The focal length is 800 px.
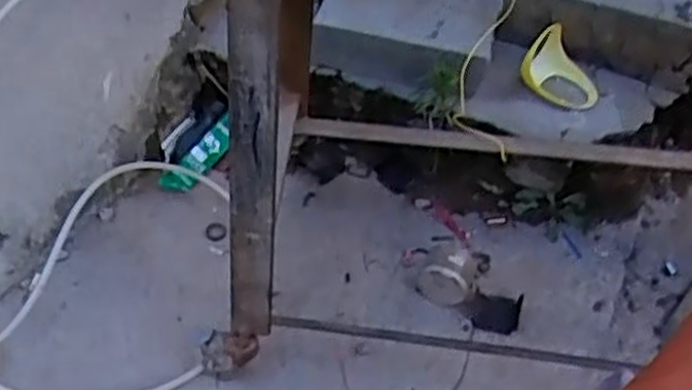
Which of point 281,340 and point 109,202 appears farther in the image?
point 109,202

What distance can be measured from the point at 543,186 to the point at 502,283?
202 mm

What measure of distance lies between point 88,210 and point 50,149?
128 mm

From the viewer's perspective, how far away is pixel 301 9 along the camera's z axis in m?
1.22

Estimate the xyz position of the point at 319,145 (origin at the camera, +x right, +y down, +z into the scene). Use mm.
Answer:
(-51, -93, 1503)

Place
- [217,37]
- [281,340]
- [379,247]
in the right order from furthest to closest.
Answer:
[217,37] > [379,247] > [281,340]

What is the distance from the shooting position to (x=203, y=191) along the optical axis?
1.49m

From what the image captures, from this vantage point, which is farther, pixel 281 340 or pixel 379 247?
pixel 379 247

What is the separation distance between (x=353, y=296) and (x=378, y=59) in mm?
454

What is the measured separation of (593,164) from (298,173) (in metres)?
0.53

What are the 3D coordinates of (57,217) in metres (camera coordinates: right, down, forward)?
(-0.507, 0.040, 1.381)

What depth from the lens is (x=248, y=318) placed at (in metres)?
1.16

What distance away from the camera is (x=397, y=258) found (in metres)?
1.41

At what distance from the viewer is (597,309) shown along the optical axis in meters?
1.34

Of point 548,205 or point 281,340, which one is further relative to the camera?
point 548,205

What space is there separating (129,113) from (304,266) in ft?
1.46

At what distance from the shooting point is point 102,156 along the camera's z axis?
1.43m

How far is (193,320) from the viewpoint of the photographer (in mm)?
1304

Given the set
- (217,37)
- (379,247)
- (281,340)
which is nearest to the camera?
(281,340)

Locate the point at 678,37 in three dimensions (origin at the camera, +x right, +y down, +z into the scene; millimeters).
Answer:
(611, -290, 1493)

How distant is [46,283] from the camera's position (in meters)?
1.30

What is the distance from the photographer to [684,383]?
410mm

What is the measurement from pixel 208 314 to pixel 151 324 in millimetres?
93
